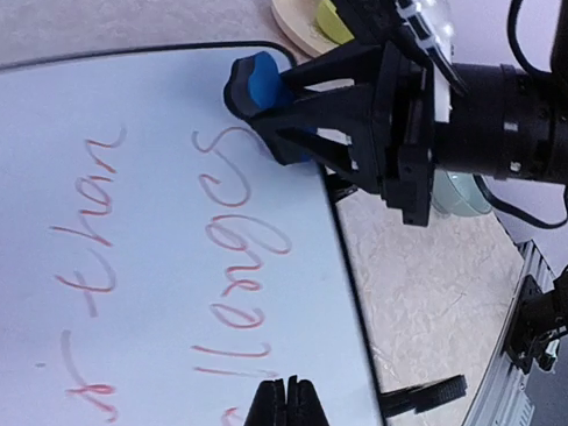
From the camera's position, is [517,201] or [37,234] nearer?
[37,234]

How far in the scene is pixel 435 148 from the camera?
17.7cm

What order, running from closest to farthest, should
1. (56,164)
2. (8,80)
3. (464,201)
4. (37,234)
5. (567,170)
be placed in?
1. (567,170)
2. (37,234)
3. (56,164)
4. (8,80)
5. (464,201)

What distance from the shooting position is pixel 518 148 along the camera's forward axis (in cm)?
16.2

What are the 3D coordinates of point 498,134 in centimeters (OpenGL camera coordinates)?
(9.5, 3.4, -16.2)

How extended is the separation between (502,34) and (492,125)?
60.2cm

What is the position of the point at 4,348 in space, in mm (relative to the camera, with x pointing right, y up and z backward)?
(-172, -86, -204)

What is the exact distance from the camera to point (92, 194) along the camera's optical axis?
256 millimetres

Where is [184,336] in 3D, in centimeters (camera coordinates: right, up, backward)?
(-5.8, -7.2, -22.8)

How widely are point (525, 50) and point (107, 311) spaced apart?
72.6 cm

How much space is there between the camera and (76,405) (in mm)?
202

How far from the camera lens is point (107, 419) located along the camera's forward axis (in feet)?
0.665

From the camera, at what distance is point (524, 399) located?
48.8 centimetres

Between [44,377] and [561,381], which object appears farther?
[561,381]

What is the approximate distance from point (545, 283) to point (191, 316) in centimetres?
72.5

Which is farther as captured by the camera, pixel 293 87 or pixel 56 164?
pixel 56 164

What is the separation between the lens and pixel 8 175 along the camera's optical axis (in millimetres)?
251

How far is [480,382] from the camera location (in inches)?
17.99

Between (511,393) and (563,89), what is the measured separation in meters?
0.499

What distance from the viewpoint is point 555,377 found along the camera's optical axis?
0.562 m

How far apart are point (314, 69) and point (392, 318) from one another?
12.26 inches

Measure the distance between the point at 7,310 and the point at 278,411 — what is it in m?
0.218

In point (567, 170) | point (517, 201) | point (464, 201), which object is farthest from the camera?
point (517, 201)
